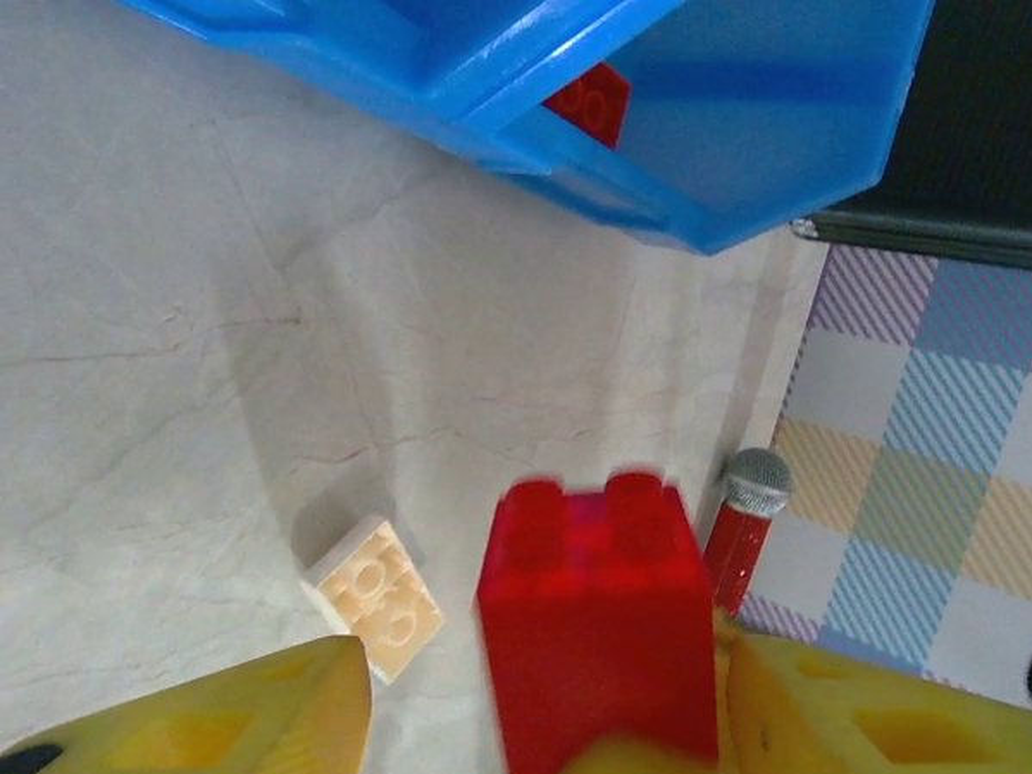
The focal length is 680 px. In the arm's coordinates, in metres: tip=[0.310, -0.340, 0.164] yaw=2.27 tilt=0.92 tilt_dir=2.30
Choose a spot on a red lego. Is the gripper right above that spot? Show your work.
Red lego: pixel (595, 593)
Going straight down, the gripper lands at: (103, 419)
Gap right in the image ≈ 0.001 m
Gap up in the image ≈ 0.016 m (measured in the arm's xy plane; from this camera angle, the point appears below the landing spot)
Image right, in the arm's axes = (cos(yaw), sin(yaw)) = (cos(2.27), sin(2.27)) = (-0.644, 0.765)
Image up, in the arm's axes = (-sin(yaw), cos(yaw)) = (-0.765, -0.644)
Move = gap right × image right + gap up × image up = 0.001 × (-0.644, 0.765) + 0.016 × (-0.765, -0.644) = (-0.013, -0.010) m
Goal = tip + move = (0.310, -0.340) + (-0.013, -0.010) = (0.297, -0.350) m
Length of the move = √((-0.013)² + (-0.010)²) = 0.016 m
Lined up (within 0.02 m)? 0.016 < 0.02, so yes
